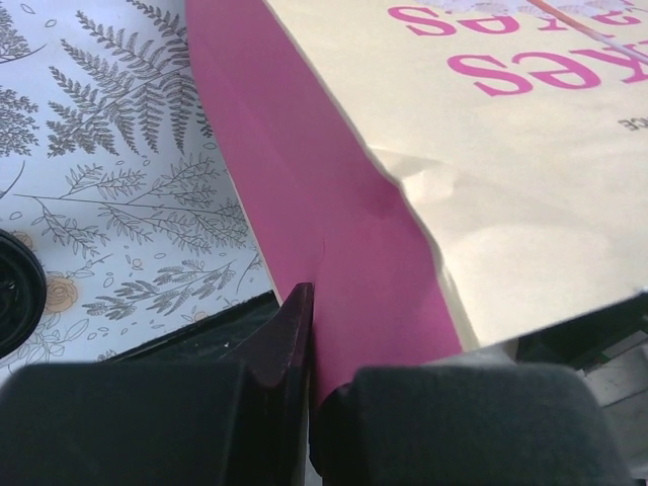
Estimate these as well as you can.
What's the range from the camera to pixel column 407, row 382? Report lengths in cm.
3.6cm.

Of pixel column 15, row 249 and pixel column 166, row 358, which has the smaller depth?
Pixel column 15, row 249.

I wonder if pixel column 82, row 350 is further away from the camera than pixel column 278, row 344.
Yes.

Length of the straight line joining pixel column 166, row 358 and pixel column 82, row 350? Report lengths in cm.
6.1cm.

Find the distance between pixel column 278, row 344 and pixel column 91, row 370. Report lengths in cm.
5.7cm.

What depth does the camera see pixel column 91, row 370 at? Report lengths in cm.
3.4cm.

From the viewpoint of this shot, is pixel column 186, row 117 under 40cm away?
Yes.

